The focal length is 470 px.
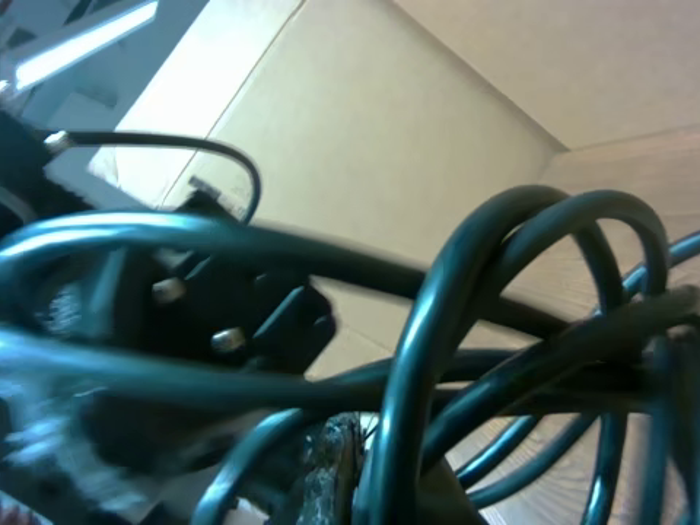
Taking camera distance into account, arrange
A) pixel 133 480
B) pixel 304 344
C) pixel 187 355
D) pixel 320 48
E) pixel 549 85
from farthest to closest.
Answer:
pixel 320 48 → pixel 549 85 → pixel 304 344 → pixel 187 355 → pixel 133 480

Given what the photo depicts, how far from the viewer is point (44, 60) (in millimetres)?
2784

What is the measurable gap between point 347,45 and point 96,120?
125.97 inches

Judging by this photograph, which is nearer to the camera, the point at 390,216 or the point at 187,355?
the point at 187,355

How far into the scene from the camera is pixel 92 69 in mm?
3537

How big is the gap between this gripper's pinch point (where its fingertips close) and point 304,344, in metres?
0.061

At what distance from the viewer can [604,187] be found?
83.7cm

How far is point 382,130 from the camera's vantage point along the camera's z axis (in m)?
1.042

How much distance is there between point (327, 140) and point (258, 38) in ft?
0.818

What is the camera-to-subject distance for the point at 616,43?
645 mm

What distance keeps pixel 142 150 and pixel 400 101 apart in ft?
1.786

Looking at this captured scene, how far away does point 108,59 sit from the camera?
11.607 ft

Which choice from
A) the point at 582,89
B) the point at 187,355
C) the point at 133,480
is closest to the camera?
the point at 133,480

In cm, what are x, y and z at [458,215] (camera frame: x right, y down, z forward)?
(25.3, -11.0, 108.1)

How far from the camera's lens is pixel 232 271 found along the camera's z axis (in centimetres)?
15.1

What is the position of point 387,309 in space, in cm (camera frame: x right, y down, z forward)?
(8.8, 10.9, 109.2)

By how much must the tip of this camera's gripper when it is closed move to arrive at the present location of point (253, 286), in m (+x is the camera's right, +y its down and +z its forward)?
(-0.039, -0.027, 0.059)

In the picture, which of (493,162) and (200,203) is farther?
(493,162)

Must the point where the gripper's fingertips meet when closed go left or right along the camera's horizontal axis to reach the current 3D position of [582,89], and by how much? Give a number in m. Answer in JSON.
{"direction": "right", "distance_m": 0.399}

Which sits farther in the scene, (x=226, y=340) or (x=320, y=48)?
(x=320, y=48)

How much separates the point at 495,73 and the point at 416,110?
192 mm

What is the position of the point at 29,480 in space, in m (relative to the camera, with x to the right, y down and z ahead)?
(-0.086, 0.059, 0.135)

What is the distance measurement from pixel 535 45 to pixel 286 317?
787 mm

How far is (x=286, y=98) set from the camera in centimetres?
101.6

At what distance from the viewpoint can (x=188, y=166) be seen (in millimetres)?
998

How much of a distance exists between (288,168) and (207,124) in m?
0.182

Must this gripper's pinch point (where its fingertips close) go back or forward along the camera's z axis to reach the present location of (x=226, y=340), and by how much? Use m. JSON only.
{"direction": "forward", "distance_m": 0.041}
